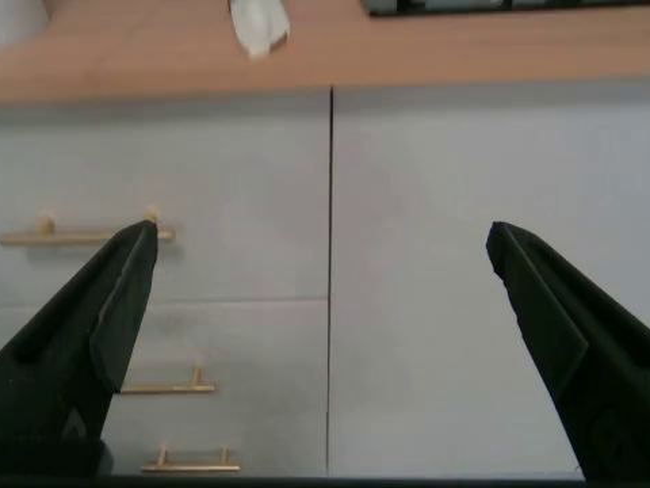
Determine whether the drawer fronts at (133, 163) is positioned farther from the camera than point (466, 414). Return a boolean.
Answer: false
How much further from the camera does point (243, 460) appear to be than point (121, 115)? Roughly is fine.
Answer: 15 in
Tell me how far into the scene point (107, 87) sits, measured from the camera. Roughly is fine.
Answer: 10 in
